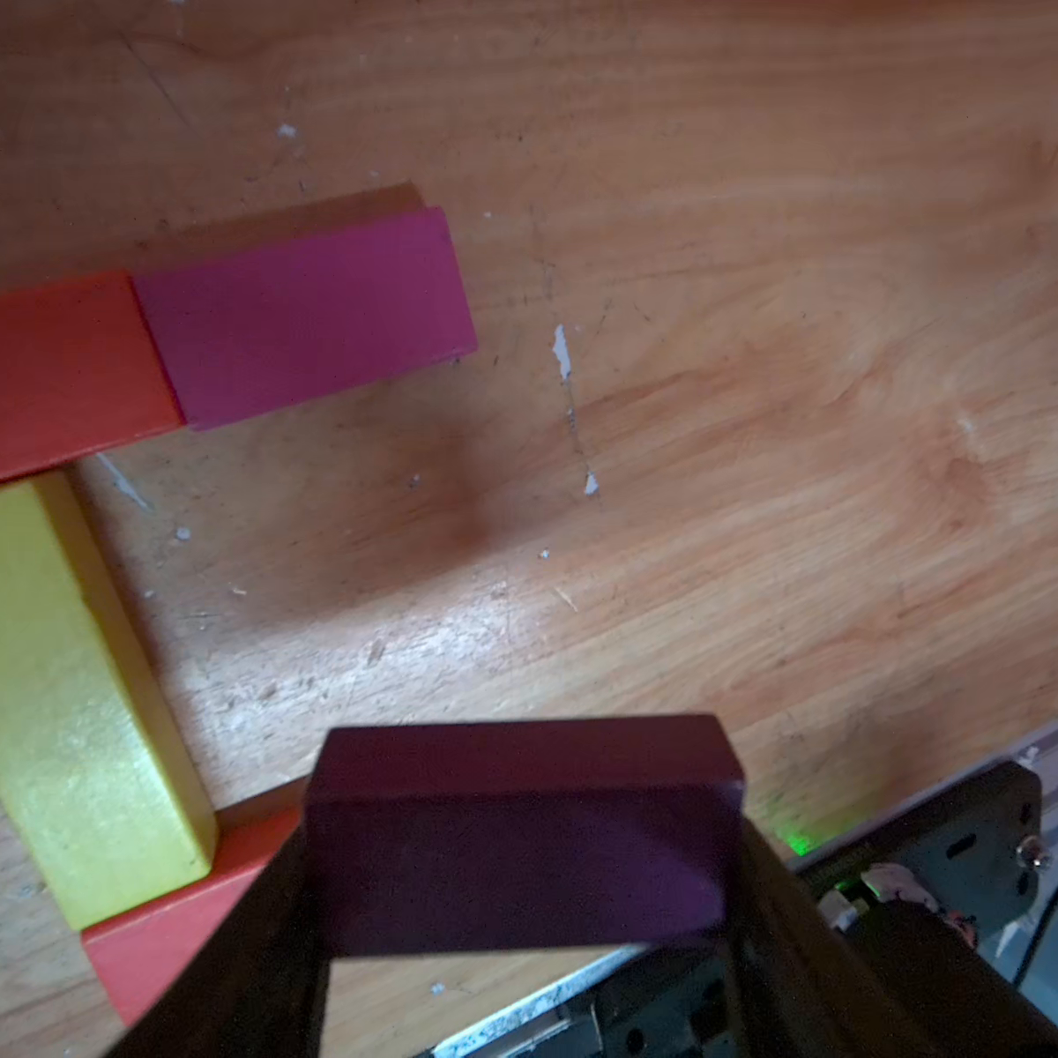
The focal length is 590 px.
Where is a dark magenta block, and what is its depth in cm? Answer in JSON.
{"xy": [300, 316], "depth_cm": 11.8}
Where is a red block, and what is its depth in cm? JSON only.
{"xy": [161, 944], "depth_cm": 13.3}
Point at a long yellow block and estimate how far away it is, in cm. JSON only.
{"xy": [34, 695], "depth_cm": 11.7}
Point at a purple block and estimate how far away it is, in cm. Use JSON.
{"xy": [522, 825], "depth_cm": 7.6}
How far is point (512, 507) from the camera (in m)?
0.154
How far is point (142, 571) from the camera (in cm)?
13.0
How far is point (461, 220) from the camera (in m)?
0.137
